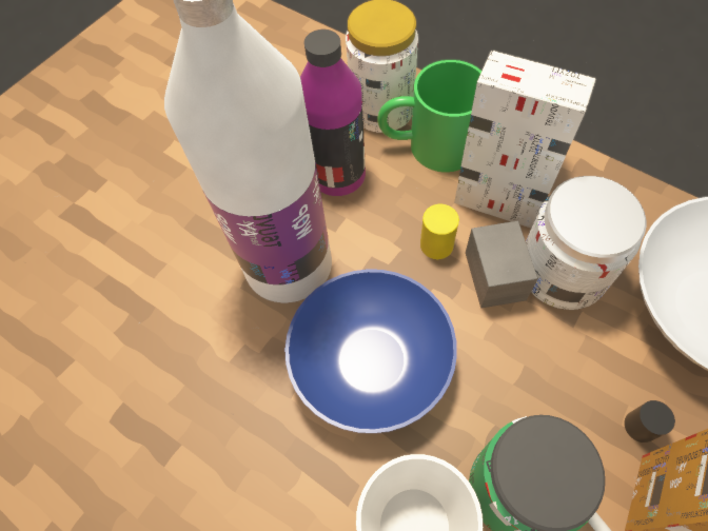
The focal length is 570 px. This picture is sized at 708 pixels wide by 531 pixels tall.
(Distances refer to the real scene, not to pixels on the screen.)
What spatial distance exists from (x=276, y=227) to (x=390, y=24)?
25.1 centimetres

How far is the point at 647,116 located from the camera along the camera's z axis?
1595mm

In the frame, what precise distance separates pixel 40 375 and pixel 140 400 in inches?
3.92

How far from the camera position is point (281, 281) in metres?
0.511

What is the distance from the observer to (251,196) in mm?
393

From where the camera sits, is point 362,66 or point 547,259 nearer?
point 547,259

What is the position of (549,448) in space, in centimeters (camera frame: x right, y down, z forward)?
(13.1, 12.3, 37.6)

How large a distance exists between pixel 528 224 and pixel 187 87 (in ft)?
1.217

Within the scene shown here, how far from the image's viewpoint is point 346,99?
0.495 metres

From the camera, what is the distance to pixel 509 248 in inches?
20.20

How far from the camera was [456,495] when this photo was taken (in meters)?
0.420

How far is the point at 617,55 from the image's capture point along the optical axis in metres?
1.710

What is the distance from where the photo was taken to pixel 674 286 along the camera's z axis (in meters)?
0.535

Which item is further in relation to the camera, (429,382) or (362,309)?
(362,309)

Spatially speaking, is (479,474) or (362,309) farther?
(362,309)

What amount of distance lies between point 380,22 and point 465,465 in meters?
0.415

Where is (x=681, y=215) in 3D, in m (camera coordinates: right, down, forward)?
(0.309, -0.047, 0.525)
